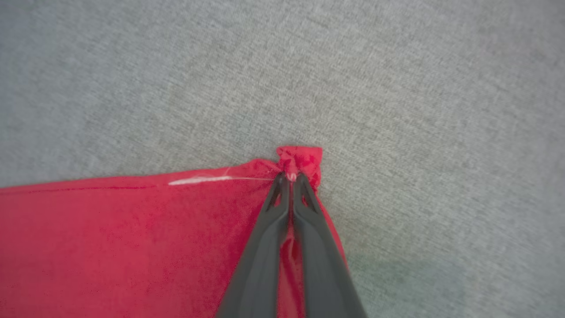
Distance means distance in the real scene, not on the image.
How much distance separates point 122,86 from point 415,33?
0.422ft

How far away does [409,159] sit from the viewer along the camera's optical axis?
3.60 inches

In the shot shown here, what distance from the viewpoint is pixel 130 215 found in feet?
0.312

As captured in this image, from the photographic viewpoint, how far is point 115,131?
9.4 centimetres

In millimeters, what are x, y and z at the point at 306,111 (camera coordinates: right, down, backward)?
(11, -19, -92)

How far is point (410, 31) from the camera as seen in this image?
90 millimetres

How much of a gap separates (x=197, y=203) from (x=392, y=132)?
89 millimetres

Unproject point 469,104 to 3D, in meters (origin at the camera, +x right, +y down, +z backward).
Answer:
(0.080, -0.023, -0.090)

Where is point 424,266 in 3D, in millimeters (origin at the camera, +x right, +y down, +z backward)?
(62, 47, -92)

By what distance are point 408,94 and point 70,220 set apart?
0.525 ft

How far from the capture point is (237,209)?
0.093 meters

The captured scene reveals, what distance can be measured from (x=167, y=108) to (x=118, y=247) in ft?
0.215

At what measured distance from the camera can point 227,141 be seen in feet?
0.302

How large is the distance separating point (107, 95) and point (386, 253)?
14.0 cm

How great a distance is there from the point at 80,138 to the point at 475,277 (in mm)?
186

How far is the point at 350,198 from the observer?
92 millimetres

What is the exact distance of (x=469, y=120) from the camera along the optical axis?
0.090 meters

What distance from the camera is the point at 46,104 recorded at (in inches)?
3.80
